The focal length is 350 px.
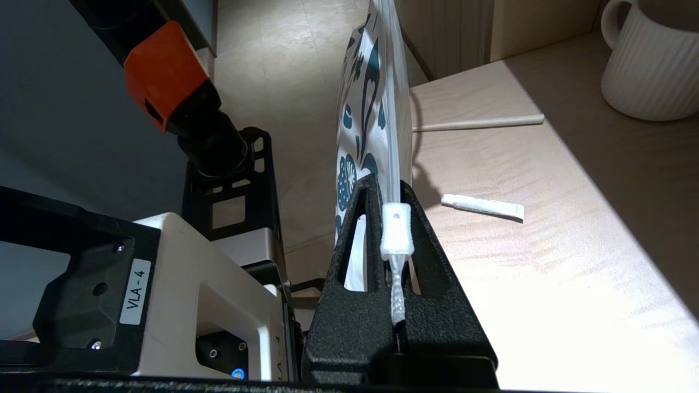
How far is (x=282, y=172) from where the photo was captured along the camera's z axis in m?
1.482

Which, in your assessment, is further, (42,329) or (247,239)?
(247,239)

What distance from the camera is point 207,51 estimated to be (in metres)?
2.104

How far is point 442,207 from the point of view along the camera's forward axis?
0.354 metres

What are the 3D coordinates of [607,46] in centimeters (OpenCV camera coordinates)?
(30.5, -18.0, 41.7)

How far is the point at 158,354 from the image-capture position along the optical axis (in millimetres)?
208

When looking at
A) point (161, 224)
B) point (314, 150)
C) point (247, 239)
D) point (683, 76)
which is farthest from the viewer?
point (314, 150)

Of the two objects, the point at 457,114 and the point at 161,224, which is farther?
the point at 457,114

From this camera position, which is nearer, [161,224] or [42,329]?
[42,329]

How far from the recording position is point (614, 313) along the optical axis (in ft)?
0.881

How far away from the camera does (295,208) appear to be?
135.1 cm

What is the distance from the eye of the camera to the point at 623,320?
10.40 inches

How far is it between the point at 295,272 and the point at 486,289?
37.80 inches

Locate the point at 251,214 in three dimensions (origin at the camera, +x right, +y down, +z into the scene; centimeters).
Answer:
(-15.3, 2.6, 54.5)

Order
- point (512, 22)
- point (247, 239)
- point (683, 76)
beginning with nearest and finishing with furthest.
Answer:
point (683, 76) < point (512, 22) < point (247, 239)

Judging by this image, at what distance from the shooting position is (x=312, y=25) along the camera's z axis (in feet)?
6.849

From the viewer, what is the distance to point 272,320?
16.50 inches

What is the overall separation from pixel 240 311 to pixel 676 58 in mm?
451

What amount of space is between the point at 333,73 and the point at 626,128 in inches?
61.24

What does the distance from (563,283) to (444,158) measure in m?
0.166

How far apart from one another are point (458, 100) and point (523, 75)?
8.2 cm

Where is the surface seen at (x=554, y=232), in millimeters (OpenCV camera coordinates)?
(181, 31, 313)

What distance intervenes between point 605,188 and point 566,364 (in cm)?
16.6
